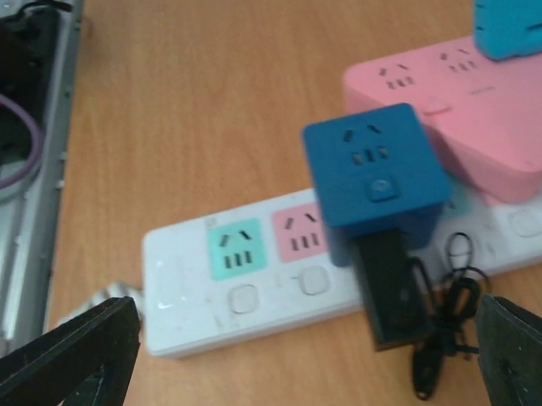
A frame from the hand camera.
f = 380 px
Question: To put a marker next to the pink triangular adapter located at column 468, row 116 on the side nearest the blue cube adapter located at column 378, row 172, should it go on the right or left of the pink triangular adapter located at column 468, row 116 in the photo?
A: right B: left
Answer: B: left

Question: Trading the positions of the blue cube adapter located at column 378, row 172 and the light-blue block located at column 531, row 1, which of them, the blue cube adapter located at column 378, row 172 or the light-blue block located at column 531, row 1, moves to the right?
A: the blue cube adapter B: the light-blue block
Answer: A: the blue cube adapter

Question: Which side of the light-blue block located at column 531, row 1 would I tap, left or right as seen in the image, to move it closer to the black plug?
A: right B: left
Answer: A: right

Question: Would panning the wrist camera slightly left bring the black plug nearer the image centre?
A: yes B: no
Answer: B: no

